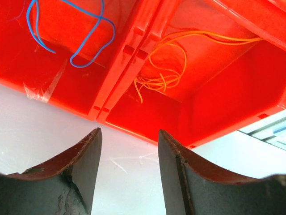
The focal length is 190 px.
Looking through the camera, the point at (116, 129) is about 9.2 inches away.
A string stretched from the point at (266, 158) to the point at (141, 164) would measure 8.6 inches.
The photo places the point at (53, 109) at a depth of 8.9 inches.
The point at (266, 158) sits 12.7 inches from the camera.
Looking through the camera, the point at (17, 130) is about 7.8 inches away.
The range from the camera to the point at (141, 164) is 9.3 inches.
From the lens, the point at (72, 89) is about 8.7 inches away.
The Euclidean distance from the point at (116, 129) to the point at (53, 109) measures 3.1 inches.
